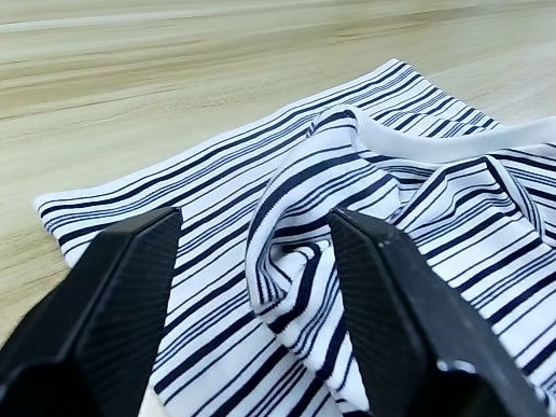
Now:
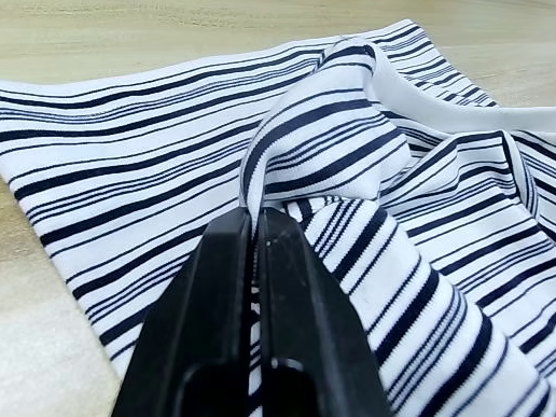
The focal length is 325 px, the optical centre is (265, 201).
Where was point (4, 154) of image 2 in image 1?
[71, 250]
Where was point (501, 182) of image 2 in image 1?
[497, 201]
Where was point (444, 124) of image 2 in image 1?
[433, 156]
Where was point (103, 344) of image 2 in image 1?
[156, 393]
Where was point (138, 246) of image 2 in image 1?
[176, 308]
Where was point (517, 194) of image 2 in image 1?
[517, 209]
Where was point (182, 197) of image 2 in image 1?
[207, 261]
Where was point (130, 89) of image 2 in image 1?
[158, 176]
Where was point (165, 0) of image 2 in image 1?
[179, 91]
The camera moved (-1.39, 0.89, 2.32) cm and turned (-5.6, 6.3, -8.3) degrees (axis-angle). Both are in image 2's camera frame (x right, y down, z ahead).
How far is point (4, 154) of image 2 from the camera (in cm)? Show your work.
Same point in image 1: (71, 250)
Lens distortion: small
With the camera's turn undone = (71, 250) rotated by (5.6, -6.3, 8.3) degrees = (17, 187)
Parallax in y = 187 - 154 = 33 px
Pixels from centre = 187 - 201 = -14 px
Depth = (focal length * move down - pixels from centre * move ahead) / parallax = (325 * 0.89 - (-14) * 2.32) / 33 = (289.25 - (-32.48)) / 33 = 321.73 / 33 = 9.7 cm
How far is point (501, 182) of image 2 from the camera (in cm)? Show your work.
Same point in image 1: (497, 201)
Lens distortion: small
With the camera's turn undone = (497, 201) rotated by (5.6, -6.3, 8.3) degrees = (447, 199)
Parallax in x = 447 - 501 = -54 px
Pixels from centre = 447 - 265 = 182 px
Depth = (focal length * move right - pixels from centre * move ahead) / parallax = (325 * (-1.39) - 182 * 2.32) / (-54) = (-451.75 - 422.24) / (-54) = -873.99 / (-54) = 16.2 cm
